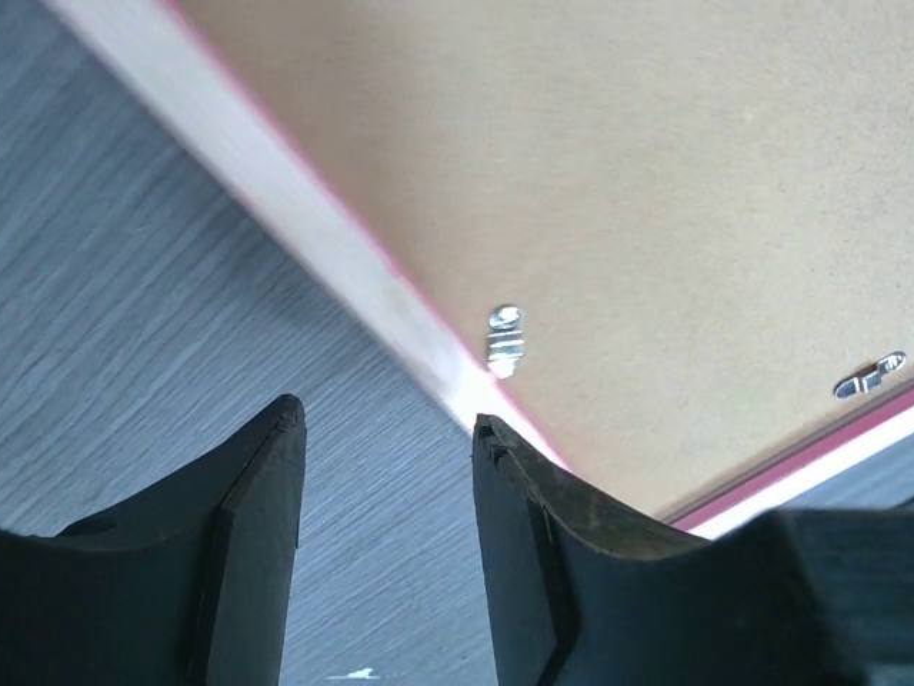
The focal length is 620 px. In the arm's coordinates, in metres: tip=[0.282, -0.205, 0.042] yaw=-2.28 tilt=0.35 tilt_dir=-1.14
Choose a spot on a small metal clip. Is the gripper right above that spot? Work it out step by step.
Small metal clip: at (863, 382)
Where the gripper would land: (374, 349)
Offset right in the image ≈ 0.174 m
Offset up in the image ≈ -0.031 m
Image right, in the arm's axes = (cos(yaw), sin(yaw)) = (cos(-2.28), sin(-2.28)) = (-0.651, -0.759)
Image up, in the arm's axes = (-sin(yaw), cos(yaw)) = (0.759, -0.651)
Move = offset right × image right + offset up × image up = 0.174 × (-0.651, -0.759) + (-0.031) × (0.759, -0.651) = (-0.137, -0.112) m
Target = tip + move = (0.282, -0.205) + (-0.137, -0.112) = (0.145, -0.317) m
Distance to move = √((-0.137)² + (-0.112)²) = 0.177 m
Lined up (within 0.02 m)? 0.177 ≥ 0.02, so no
